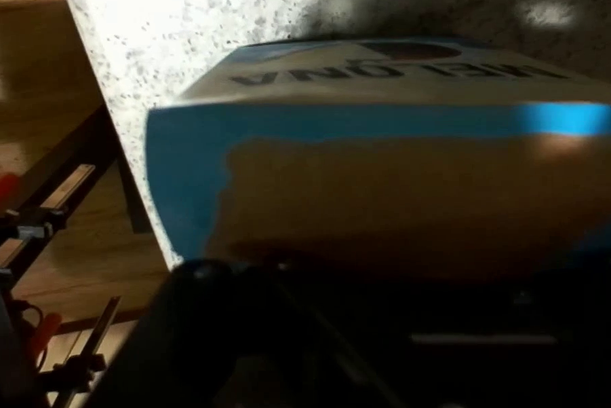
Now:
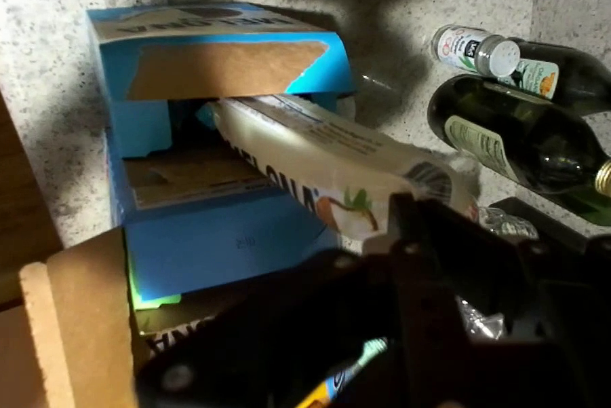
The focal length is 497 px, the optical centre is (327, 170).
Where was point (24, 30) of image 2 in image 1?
[147, 79]
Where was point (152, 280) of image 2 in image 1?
out of view
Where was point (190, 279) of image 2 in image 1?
out of view
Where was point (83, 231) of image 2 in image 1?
hidden
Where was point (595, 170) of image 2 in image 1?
out of view
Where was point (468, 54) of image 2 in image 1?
out of view
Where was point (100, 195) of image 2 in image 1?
hidden
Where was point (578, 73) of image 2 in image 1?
out of view
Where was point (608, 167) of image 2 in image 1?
out of view
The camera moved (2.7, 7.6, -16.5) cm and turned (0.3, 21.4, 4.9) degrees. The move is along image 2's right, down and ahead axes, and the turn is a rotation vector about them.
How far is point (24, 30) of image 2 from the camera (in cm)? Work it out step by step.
Match in image 1: (147, 79)
Lens distortion: small
Without the rotation = (147, 79) rotated by (-0.3, -21.4, -4.9) degrees = (-119, 88)
Disparity in x = -119 - 24 = -143 px
Pixels from centre = -119 - 327 = -446 px
Depth = (focal length * move right - pixels from centre * move ahead) / disparity = (497 * 2.7 - (-446) * (-16.5)) / (-143) = (1341.9 - 7359) / (-143) = -6017.1 / (-143) = 42.1 cm
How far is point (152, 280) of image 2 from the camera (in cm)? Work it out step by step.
Match in image 1: out of view, so can't triangulate
Depth by eye ≈ 31.3 cm
